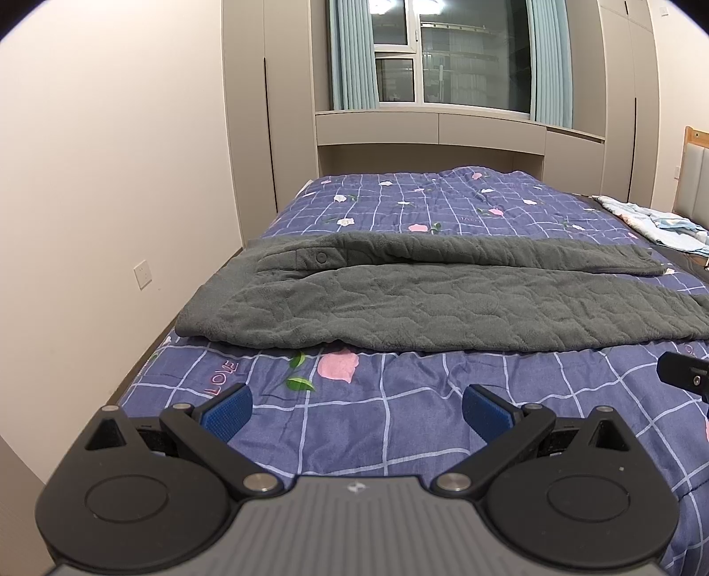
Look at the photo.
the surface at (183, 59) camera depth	110 cm.
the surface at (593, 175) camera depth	161 cm.
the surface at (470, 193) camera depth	102 cm.
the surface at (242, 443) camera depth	23 cm.
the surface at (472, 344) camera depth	33 cm.
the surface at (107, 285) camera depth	92 cm.
